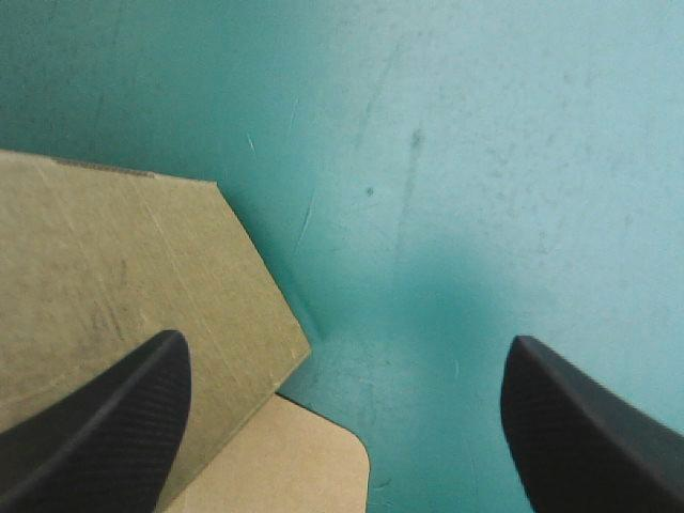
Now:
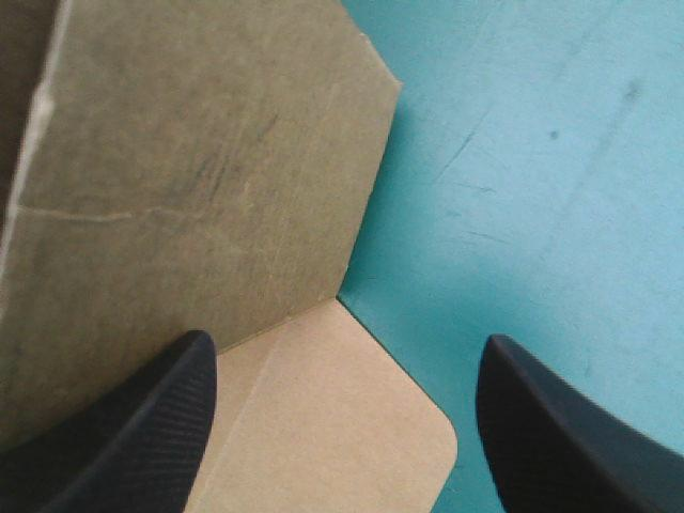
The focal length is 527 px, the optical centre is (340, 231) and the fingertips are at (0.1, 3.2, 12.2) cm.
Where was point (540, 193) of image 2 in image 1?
[375, 240]
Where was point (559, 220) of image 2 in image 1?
[396, 256]
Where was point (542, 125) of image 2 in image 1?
[359, 186]
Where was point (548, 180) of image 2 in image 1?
[378, 227]
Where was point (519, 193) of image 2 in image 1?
[360, 245]
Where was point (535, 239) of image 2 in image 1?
[384, 278]
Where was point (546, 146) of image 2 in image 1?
[368, 202]
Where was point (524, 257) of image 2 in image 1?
[380, 295]
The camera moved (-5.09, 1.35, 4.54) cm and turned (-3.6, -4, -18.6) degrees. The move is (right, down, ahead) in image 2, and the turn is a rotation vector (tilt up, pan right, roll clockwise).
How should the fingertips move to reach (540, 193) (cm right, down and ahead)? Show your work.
Match in image 1: (375, 240)
Lens distortion: small
With the camera's turn undone = (375, 240) rotated by (3.6, 4, 18.6) degrees = (412, 224)
Parallax in x = 412 - 540 = -128 px
Pixels from centre = 412 - 340 = 72 px
Depth = (focal length * move right - pixels from centre * move ahead) / parallax = (527 * (-5.09) - 72 * 4.54) / (-128) = (-2682.43 - 326.88) / (-128) = -3009.31 / (-128) = 23.5 cm
Right of the camera = (x - centre x) * depth / focal length = (540 - 340) * 23.5 / 527 = 8.9 cm
Down from the camera = (y - centre y) * depth / focal length = (193 - 231) * 23.5 / 527 = -1.7 cm
Offset = (right, down, depth) - fingertips = (8.9, -1.7, 23.5) - (0.1, 3.2, 12.2) = (8.8, -4.9, 11.3) cm
Would closing now pinch that exact spot? no
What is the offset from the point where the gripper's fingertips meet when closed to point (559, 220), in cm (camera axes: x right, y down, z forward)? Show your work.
Match in image 1: (396, 256)
Lens distortion: small
With the camera's turn undone = (396, 256) rotated by (3.6, 4, 18.6) degrees = (427, 246)
Parallax in x = 427 - 559 = -132 px
Pixels from centre = 427 - 340 = 87 px
Depth = (focal length * move right - pixels from centre * move ahead) / parallax = (527 * (-5.09) - 87 * 4.54) / (-132) = (-2682.43 - 394.98) / (-132) = -3077.41 / (-132) = 23.3 cm
Right of the camera = (x - centre x) * depth / focal length = (559 - 340) * 23.3 / 527 = 9.7 cm
Down from the camera = (y - centre y) * depth / focal length = (220 - 231) * 23.3 / 527 = -0.5 cm
Offset = (right, down, depth) - fingertips = (9.7, -0.5, 23.3) - (0.1, 3.2, 12.2) = (9.6, -3.7, 11.1) cm
Would closing now pinch that exact spot? no
